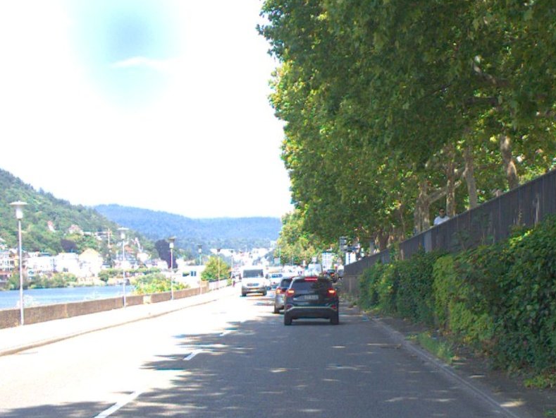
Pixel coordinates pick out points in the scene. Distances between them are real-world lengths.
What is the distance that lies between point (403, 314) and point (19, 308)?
16.9 m

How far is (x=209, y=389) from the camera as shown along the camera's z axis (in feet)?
51.4

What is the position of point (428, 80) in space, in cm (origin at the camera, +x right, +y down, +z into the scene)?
(341, -276, 2577)

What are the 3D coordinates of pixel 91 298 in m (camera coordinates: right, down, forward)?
(-9.37, 4.29, 57.75)

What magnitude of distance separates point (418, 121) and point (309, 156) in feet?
119

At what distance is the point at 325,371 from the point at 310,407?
5339mm

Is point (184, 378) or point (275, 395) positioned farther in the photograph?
point (184, 378)

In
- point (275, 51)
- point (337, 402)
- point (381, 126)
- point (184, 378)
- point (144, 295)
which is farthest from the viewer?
point (144, 295)

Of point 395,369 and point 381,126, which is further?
point 381,126

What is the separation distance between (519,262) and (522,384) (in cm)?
152

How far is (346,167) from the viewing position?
59.7 metres

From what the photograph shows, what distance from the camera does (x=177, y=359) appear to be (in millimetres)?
21650

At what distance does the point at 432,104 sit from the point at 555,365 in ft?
43.1

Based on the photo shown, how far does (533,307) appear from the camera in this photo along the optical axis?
1458 cm

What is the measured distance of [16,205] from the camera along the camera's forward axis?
128 ft

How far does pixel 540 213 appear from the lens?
17.7m

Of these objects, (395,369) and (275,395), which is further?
(395,369)

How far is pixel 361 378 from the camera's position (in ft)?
56.0

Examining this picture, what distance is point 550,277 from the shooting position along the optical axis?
14128 millimetres

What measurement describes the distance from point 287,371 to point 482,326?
3999mm

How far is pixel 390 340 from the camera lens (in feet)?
91.5

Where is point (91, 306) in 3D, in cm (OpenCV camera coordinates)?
(-836, 417, 5162)

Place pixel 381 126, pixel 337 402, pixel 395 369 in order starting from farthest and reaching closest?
pixel 381 126 → pixel 395 369 → pixel 337 402
